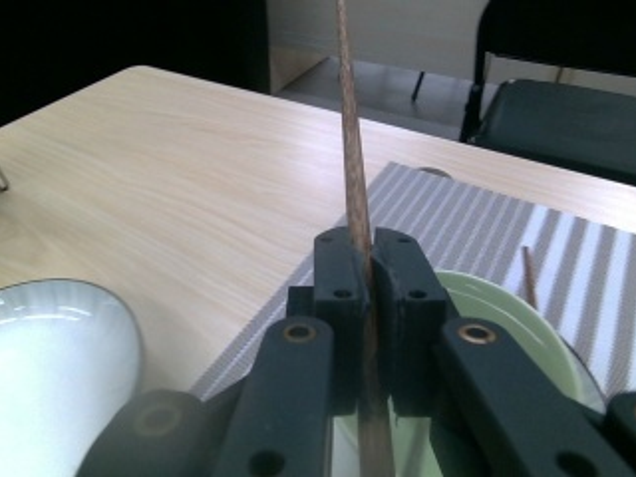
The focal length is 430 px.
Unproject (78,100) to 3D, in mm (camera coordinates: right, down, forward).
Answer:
(-350, -202, 631)

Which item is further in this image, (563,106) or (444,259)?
(563,106)

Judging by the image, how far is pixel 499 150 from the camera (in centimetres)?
88.8

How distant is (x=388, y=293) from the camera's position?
8.4cm

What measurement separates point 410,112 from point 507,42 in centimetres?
112.3

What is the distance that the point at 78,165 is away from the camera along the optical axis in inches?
19.79

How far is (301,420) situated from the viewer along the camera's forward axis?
0.052 metres

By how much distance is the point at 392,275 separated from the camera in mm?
85

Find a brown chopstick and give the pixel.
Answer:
[350, 128]

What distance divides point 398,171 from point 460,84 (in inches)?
69.64

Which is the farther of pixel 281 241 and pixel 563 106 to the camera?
pixel 563 106

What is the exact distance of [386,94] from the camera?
198.3cm

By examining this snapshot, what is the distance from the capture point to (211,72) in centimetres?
159.0

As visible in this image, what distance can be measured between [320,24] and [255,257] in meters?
1.562

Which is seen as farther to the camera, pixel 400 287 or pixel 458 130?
pixel 458 130

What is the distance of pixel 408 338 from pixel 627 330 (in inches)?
11.81

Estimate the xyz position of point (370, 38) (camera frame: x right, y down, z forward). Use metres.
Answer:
(0.197, -0.745, 1.598)

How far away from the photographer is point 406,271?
86 millimetres

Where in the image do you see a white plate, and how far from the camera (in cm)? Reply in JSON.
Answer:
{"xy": [0, 378], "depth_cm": 29.1}
